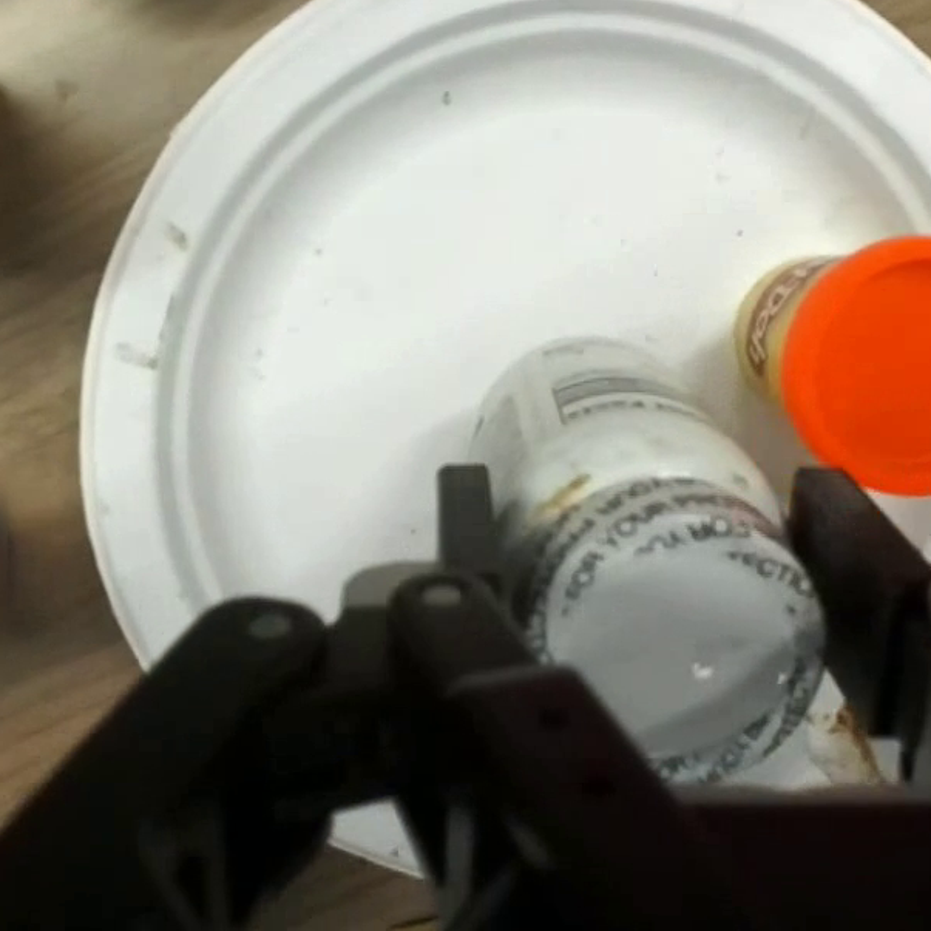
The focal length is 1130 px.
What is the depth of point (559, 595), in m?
0.141
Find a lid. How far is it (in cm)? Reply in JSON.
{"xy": [919, 341], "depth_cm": 21.7}
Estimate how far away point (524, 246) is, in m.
0.257
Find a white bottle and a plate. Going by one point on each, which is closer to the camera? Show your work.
White bottle: pixel (672, 604), depth ≈ 14.2 cm
Plate: pixel (582, 115), depth ≈ 25.3 cm
Compare the depths: 14.2 < 25.3
Closer to the camera: white bottle
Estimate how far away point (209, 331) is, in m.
0.242
